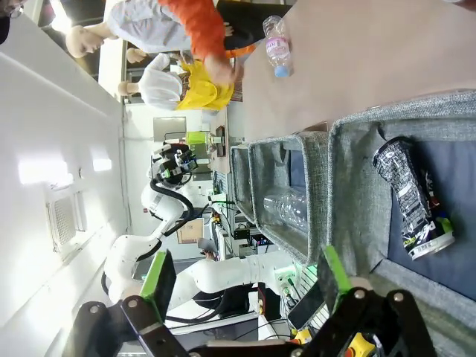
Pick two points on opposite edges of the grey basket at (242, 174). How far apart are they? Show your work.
True span ≈ 24.7 cm
Edge pixels: (238, 145), (244, 216)
Apparent span = √((244 − 238)² + (216 − 145)²) = 71 px
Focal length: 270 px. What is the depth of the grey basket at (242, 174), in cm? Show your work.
Depth = focal length × true span ÷ apparent span = 270 × 24.7 ÷ 71 = 93.9 cm
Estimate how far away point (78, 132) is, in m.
3.061
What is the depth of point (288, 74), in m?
0.618
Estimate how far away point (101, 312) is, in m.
0.088
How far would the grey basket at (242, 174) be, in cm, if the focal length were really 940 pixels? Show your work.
Depth = focal length × true span ÷ apparent span = 940 × 24.7 ÷ 71 = 327.0 cm
